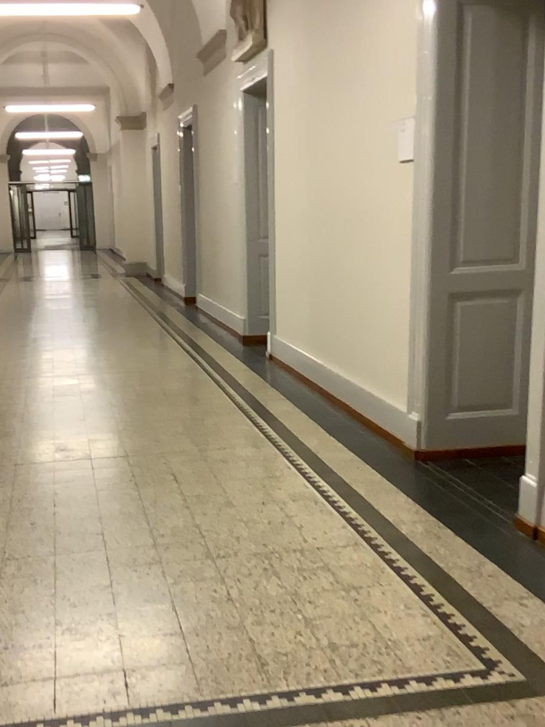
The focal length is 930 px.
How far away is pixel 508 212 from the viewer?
15.6ft

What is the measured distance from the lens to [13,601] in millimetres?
3142

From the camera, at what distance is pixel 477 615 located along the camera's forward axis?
9.99 ft

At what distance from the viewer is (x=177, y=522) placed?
13.0 ft

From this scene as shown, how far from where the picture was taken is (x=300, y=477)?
15.0 ft

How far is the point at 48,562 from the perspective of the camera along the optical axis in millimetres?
3500

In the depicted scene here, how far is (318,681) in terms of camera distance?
8.59 feet

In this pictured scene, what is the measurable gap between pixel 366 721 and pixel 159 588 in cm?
107

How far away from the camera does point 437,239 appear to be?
4.70 m

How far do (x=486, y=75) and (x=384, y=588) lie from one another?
2645mm

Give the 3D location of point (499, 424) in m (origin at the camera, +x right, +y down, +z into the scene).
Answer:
(1.18, 0.32, 4.95)

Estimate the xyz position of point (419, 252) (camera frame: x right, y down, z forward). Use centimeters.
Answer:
(73, -55, 470)

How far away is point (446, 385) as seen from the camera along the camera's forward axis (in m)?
4.85

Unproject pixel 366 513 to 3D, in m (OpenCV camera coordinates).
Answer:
(0.41, 0.65, 4.07)
